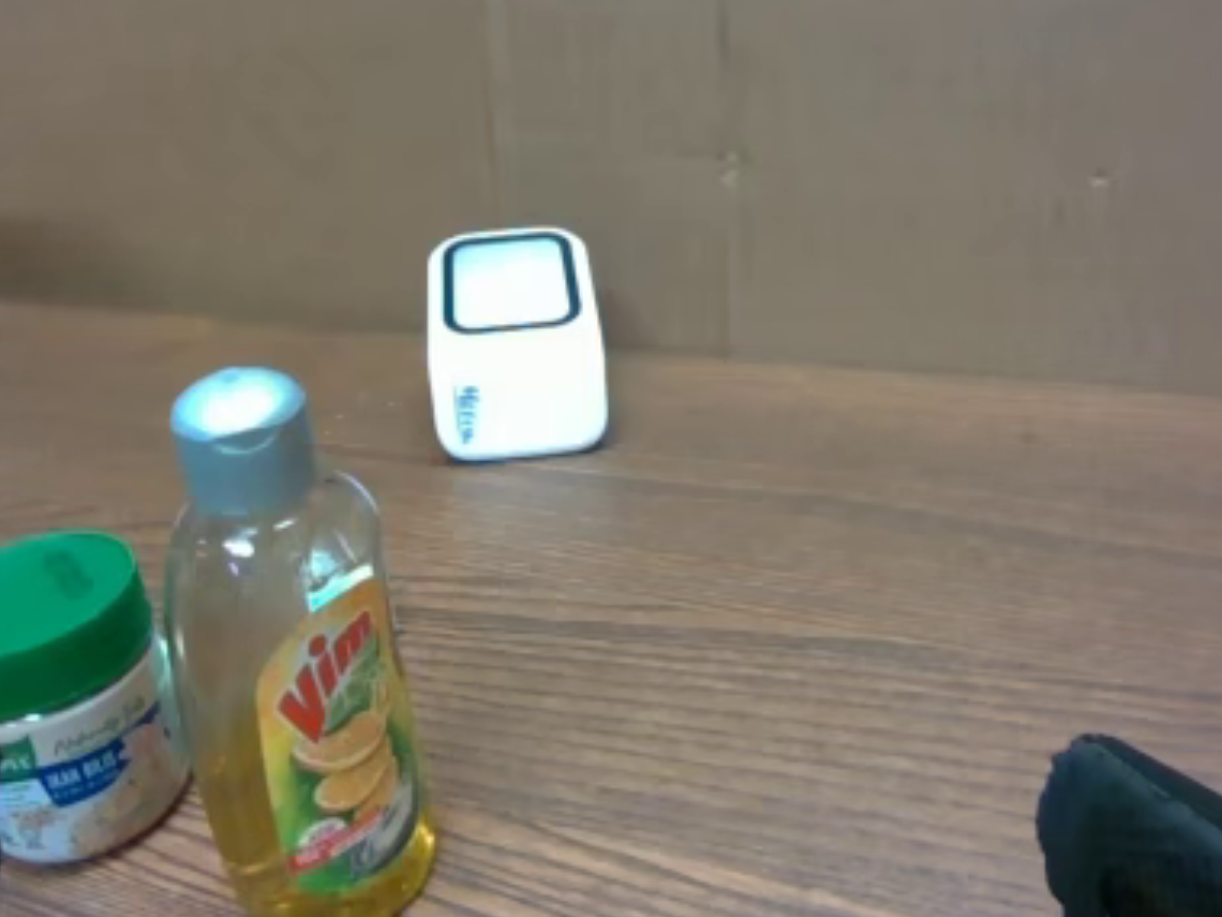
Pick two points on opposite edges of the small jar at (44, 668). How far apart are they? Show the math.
Real span: about 10.0 cm
Endpoints: (5, 549), (105, 851)
Span in pixels = sqrt((105 - 5)^2 + (851 - 549)^2) = 318 px
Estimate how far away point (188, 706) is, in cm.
26.2
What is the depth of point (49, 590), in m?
0.317
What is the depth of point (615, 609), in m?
0.424
